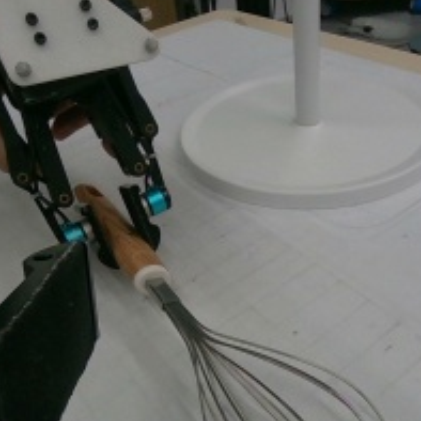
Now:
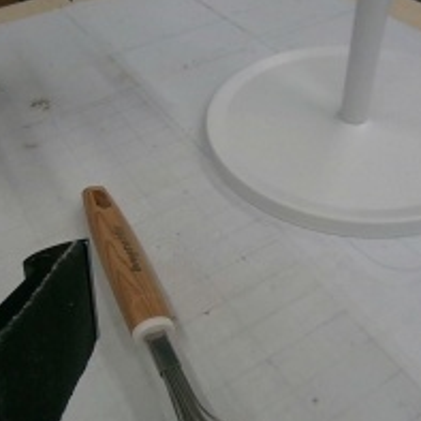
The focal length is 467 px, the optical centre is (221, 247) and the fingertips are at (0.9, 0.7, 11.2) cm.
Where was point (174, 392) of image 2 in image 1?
[176, 318]
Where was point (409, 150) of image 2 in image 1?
[358, 139]
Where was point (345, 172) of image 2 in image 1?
[304, 160]
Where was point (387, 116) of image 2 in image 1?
[337, 117]
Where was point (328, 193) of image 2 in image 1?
[291, 177]
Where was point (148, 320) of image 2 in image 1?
[149, 266]
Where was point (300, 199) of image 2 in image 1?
[267, 184]
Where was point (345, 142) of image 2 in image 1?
[302, 139]
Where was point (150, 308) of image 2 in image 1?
[150, 258]
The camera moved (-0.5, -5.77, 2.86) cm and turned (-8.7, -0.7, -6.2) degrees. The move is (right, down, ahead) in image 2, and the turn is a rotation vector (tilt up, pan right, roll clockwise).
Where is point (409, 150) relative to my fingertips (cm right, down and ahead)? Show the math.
Same point in image 1: (358, 139)
Lens distortion: small
With the camera's turn undone = (358, 139) rotated by (8.7, 0.7, 6.2) degrees = (386, 77)
Disparity in y = 77 - 150 = -73 px
Pixels from centre = 77 - 247 = -170 px
Depth = (focal length * move down - pixels from centre * move ahead) / disparity = (467 * (-5.77) - (-170) * 2.86) / (-73) = (-2694.59 - (-486.2)) / (-73) = -2208.39 / (-73) = 30.3 cm
Right of the camera = (x - centre x) * depth / focal length = (409 - 221) * 30.3 / 467 = 12.2 cm
Down from the camera = (y - centre y) * depth / focal length = (150 - 247) * 30.3 / 467 = -6.3 cm
From the fingertips = (right, down, depth) - fingertips = (12.2, -6.3, 30.3) - (0.9, 0.7, 11.2) = (11.3, -7.0, 19.1) cm
Between the fingers? no
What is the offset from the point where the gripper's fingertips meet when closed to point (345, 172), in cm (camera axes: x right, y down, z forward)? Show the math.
Same point in image 1: (304, 160)
Lens distortion: small
With the camera's turn undone = (304, 160) rotated by (8.7, 0.7, 6.2) degrees = (327, 94)
Disparity in y = 94 - 172 = -78 px
Pixels from centre = 94 - 247 = -153 px
Depth = (focal length * move down - pixels from centre * move ahead) / disparity = (467 * (-5.77) - (-153) * 2.86) / (-78) = (-2694.59 - (-437.58)) / (-78) = -2257.01 / (-78) = 28.9 cm
Right of the camera = (x - centre x) * depth / focal length = (345 - 221) * 28.9 / 467 = 7.7 cm
Down from the camera = (y - centre y) * depth / focal length = (172 - 247) * 28.9 / 467 = -4.6 cm
From the fingertips = (right, down, depth) - fingertips = (7.7, -4.6, 28.9) - (0.9, 0.7, 11.2) = (6.8, -5.3, 17.7) cm
Between the fingers? no
